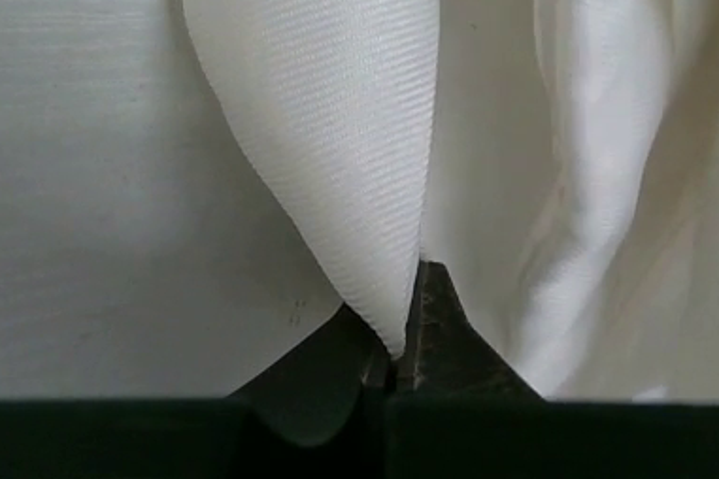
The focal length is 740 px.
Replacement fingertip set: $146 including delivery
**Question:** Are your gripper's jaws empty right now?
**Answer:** No, they're pinching fabric

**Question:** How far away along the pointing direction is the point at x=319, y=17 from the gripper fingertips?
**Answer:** In the gripper's forward direction, the gap from the tips to the point at x=319, y=17 measures 0.7 cm.

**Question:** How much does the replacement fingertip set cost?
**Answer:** $146

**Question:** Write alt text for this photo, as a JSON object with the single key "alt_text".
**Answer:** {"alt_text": "Close-up of dark gripper jaws pinching a piece of white ribbed fabric, with more pale folds to the right."}

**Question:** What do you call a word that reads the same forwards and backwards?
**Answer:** A palindrome

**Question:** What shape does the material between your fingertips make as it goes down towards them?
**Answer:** A tapering, downward-pointing wedge

